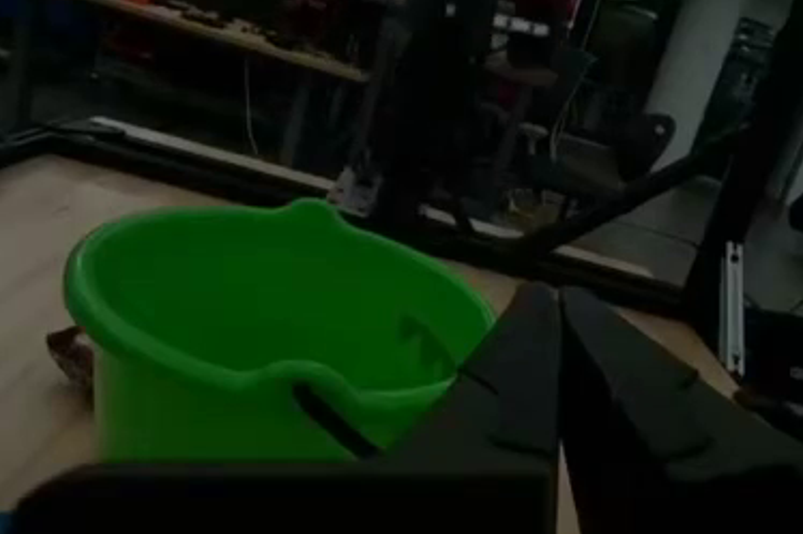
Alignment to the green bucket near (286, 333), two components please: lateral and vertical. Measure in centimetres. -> Left: 11.9 centimeters, down: 12.4 centimeters.
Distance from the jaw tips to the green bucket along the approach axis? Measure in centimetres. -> 20.6 centimeters.
